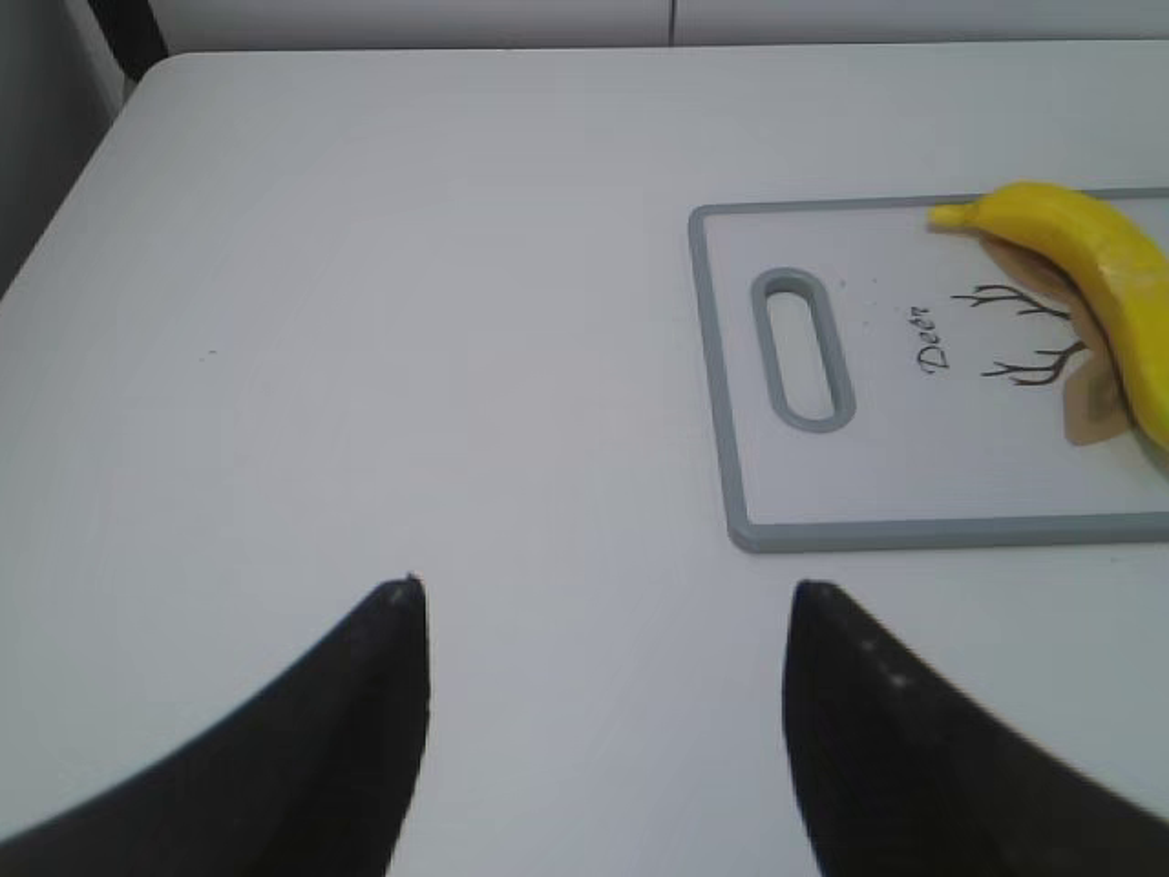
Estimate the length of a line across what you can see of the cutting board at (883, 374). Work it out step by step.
True span ≈ 19.5 cm
Edges: (709, 382), (1112, 365)
Apparent span = √((1112 − 709)² + (382 − 365)²) = 403 px
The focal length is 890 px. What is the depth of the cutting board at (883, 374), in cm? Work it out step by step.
Distance from the camera = focal length × true span ÷ apparent span = 890 × 19.5 ÷ 403 = 43.1 cm
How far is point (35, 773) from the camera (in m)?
0.338
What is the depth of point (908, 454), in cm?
41.2
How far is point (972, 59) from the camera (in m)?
0.625
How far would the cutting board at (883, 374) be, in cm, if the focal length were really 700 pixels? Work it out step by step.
Distance from the camera = focal length × true span ÷ apparent span = 700 × 19.5 ÷ 403 = 33.9 cm
